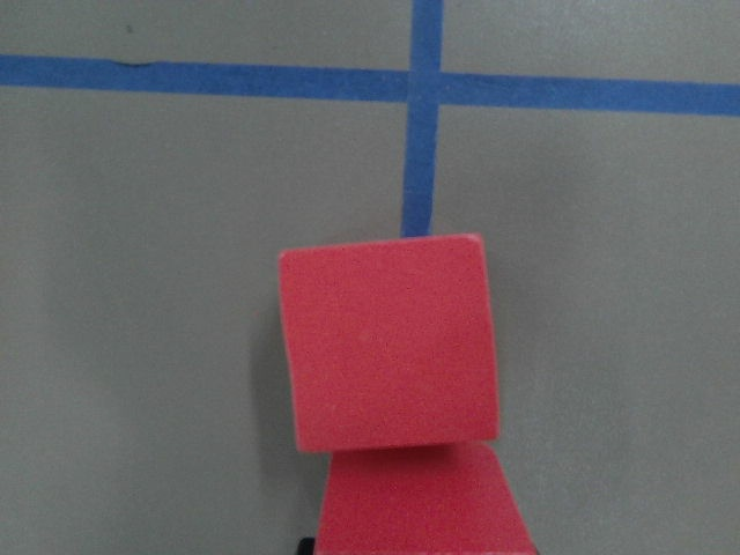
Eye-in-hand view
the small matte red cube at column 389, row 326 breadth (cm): 4.9
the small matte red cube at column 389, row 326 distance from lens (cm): 12.9
